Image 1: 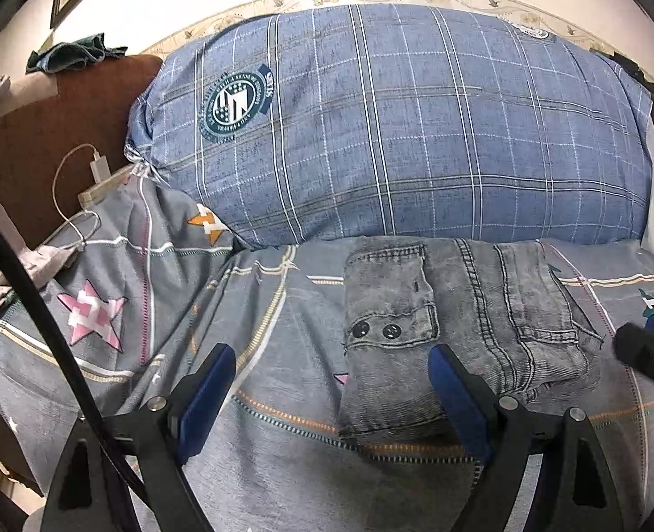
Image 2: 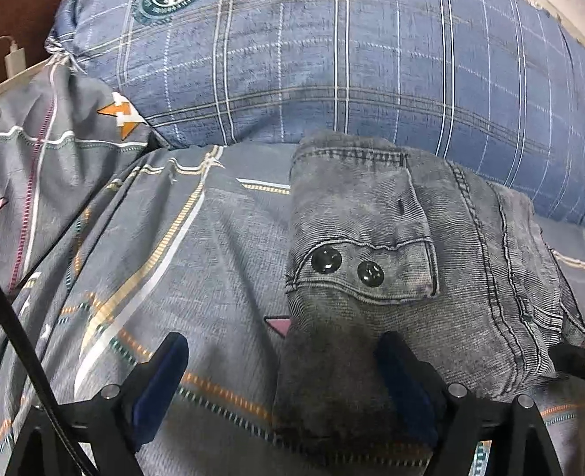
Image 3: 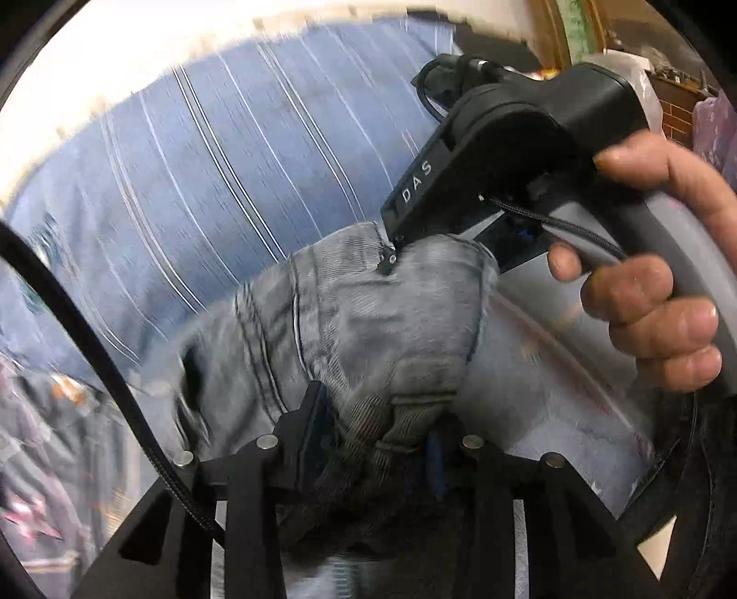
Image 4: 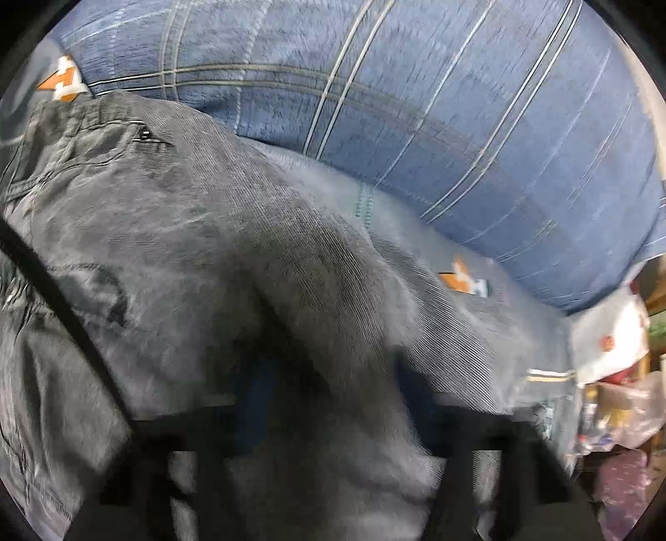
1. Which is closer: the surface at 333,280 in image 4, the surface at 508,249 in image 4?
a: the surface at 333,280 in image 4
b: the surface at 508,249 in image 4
a
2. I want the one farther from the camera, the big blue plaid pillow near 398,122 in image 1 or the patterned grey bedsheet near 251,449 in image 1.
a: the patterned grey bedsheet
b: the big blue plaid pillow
b
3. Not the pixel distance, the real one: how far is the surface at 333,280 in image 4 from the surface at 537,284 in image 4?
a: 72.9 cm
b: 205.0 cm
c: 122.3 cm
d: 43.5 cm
d
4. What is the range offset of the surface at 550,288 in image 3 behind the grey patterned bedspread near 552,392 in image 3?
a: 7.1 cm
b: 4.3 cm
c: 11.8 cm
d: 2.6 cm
a
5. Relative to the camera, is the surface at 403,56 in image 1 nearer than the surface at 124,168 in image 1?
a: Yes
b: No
a
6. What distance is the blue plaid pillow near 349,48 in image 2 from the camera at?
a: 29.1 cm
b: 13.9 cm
a
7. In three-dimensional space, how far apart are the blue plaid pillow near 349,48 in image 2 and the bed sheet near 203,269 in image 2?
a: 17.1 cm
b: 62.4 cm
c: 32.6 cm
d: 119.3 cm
c
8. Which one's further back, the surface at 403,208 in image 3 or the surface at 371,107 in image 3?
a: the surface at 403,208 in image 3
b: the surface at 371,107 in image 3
b
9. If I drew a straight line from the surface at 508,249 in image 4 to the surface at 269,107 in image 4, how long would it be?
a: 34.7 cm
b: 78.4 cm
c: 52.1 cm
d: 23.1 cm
a
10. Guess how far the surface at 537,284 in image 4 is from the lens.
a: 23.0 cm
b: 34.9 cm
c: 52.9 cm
b
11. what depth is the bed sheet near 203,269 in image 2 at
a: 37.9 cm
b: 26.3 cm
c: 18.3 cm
c
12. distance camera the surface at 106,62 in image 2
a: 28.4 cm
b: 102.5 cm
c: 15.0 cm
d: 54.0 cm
a
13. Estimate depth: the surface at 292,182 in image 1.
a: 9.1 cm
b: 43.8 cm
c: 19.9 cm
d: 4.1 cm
b
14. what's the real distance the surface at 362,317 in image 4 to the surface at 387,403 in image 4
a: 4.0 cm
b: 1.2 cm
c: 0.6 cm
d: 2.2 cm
a
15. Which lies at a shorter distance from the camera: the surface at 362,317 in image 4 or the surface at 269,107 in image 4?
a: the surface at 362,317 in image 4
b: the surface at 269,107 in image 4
a
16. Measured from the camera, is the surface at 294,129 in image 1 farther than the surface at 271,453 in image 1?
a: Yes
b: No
a
